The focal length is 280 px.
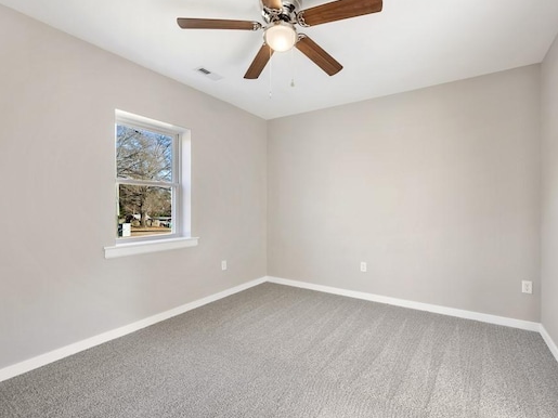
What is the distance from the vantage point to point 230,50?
7.81ft

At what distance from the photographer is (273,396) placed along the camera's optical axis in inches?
66.4

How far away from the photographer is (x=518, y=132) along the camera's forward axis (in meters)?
2.52

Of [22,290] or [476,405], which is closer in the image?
[476,405]

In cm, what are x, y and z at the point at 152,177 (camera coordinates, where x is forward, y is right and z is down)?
(299, -133, -34)

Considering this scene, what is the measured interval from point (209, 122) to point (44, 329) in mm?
2467

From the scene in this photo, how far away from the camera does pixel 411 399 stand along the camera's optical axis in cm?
163

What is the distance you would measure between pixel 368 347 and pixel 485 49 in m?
2.69

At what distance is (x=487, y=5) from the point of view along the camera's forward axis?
5.81 feet

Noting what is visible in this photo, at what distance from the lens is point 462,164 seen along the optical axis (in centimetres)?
279

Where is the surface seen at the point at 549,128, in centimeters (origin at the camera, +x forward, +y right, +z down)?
(217, 223, -66)

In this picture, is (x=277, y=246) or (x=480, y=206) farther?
(x=277, y=246)

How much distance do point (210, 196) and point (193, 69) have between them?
1.37m

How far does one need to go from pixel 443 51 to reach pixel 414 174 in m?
1.24

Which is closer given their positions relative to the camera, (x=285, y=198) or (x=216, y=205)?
(x=216, y=205)

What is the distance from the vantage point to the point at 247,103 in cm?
362

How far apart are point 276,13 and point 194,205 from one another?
214 cm

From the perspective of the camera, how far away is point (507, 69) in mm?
2566

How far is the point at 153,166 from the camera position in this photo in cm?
300

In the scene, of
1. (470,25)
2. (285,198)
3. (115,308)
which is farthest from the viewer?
(285,198)

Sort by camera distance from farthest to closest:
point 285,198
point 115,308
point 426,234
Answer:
point 285,198
point 426,234
point 115,308

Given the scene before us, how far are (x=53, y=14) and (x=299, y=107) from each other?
254cm

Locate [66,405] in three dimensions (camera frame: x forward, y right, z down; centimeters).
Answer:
(166, -123, 115)
